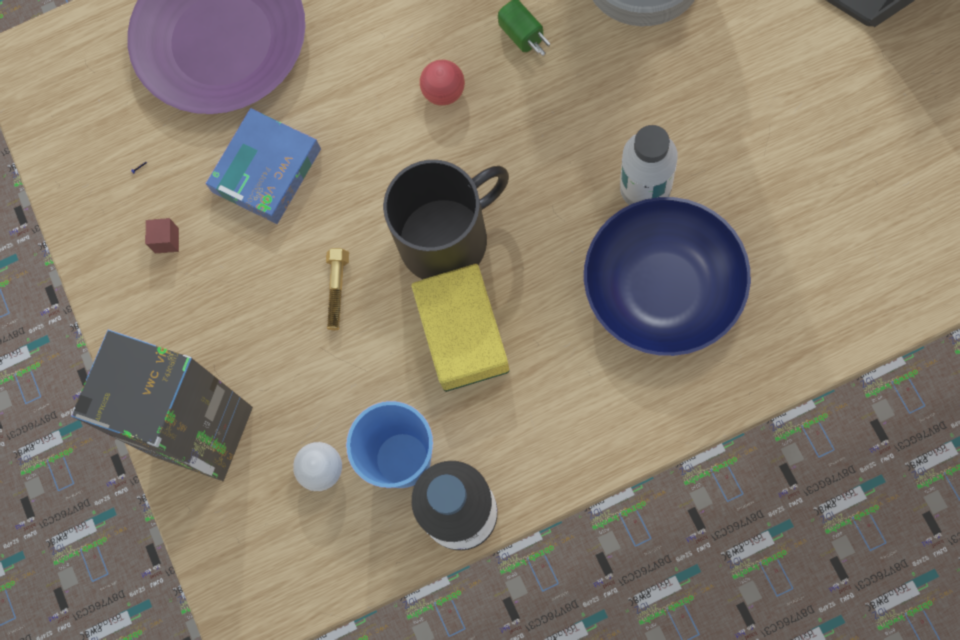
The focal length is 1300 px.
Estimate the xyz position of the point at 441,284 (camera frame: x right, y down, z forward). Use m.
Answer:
(-0.034, -0.032, 1.160)

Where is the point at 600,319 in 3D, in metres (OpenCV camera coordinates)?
(0.106, 0.000, 1.146)

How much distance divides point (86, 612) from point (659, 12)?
4.386 feet

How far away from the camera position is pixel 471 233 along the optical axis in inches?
43.97

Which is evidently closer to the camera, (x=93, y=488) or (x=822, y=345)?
(x=822, y=345)

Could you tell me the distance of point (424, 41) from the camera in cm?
126.7

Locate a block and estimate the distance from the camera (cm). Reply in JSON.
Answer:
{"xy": [162, 235], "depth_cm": 120.2}

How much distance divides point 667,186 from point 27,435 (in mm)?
1332

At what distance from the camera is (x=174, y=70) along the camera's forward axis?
1.271m

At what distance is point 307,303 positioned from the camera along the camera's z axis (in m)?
1.206

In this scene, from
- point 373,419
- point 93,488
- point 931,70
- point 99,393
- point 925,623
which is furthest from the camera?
point 93,488

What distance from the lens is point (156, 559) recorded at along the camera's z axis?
2028 mm

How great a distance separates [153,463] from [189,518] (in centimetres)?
6.2

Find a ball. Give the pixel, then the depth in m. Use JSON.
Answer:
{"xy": [317, 466], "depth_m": 1.122}

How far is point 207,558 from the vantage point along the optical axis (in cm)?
115.1

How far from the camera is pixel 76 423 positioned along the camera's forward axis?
2094 mm

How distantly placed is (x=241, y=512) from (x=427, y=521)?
0.681 feet

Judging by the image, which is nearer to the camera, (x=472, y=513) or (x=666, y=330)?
(x=472, y=513)

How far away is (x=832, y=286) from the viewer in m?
1.174
